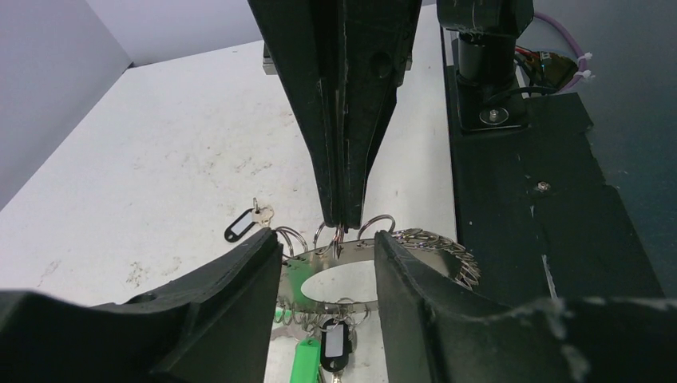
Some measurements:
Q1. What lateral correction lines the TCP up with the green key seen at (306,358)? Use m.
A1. Left 0.017 m

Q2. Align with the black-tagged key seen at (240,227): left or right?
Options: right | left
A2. left

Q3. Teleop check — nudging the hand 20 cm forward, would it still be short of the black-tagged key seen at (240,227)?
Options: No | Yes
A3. No

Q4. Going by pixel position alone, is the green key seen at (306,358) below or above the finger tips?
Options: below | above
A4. below

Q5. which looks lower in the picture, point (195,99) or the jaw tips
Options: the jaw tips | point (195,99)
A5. the jaw tips

